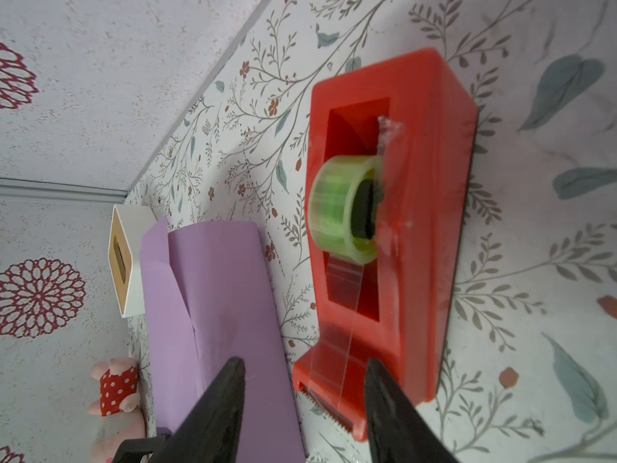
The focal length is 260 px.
### how far away is point (x=468, y=445) from the camera in this shot
[cm]
14.1

### Let me know how far beyond point (x=511, y=113) point (x=48, y=416) sits along the viewing direction. [cm]
45.6

### Estimate depth: point (x=106, y=421). [cm]
50.7

### How far away from the viewer does point (x=253, y=240) sit (cm)?
24.6

### I want to know how far point (x=511, y=113) is from point (x=253, y=240). [cm]
20.2

